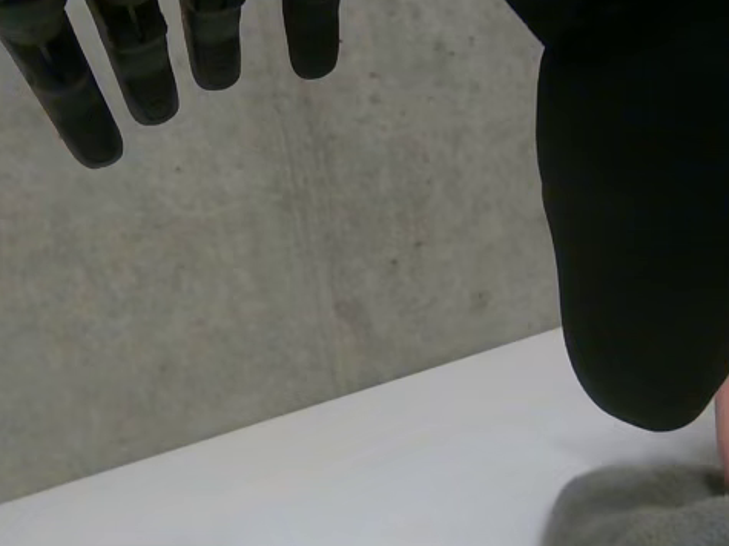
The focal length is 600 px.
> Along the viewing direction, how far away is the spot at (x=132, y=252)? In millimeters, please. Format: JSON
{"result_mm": 657}
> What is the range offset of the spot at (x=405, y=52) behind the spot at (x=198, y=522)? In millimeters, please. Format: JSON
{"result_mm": 184}
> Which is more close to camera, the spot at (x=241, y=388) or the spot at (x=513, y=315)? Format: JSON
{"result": "spot at (x=241, y=388)"}
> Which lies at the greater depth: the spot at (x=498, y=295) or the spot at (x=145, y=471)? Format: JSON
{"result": "spot at (x=498, y=295)"}
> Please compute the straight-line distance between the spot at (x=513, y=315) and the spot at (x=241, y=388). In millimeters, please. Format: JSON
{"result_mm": 387}
